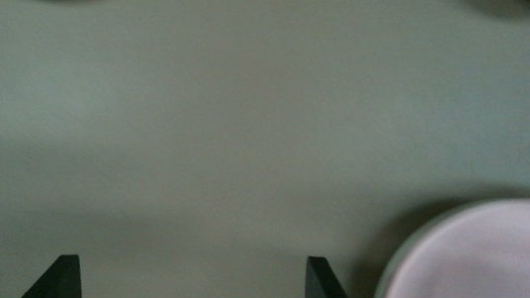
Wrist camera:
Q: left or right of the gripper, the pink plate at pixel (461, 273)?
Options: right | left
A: right
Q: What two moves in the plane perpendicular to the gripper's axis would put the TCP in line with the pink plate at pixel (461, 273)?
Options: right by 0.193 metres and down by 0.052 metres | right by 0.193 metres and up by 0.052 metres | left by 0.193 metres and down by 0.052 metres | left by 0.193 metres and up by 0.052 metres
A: right by 0.193 metres and down by 0.052 metres
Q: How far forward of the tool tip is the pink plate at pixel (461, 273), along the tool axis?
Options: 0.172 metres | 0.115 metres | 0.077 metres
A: 0.115 metres
